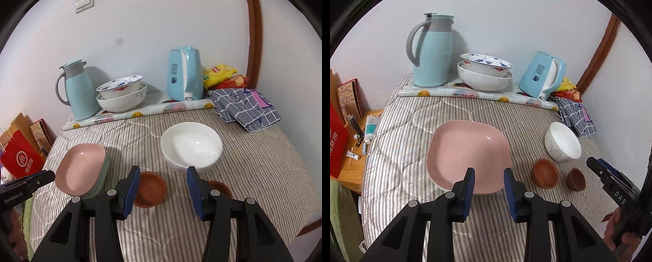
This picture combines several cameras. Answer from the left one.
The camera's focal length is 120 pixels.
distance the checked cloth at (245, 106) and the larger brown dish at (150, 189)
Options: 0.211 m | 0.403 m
0.403 m
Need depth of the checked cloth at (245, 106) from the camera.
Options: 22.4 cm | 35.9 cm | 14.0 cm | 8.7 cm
35.9 cm
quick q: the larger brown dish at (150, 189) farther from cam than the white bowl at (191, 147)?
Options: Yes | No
No
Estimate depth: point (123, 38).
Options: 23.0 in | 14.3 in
14.3 in
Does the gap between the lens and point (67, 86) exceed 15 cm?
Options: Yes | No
Yes
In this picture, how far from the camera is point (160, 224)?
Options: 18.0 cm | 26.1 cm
18.0 cm
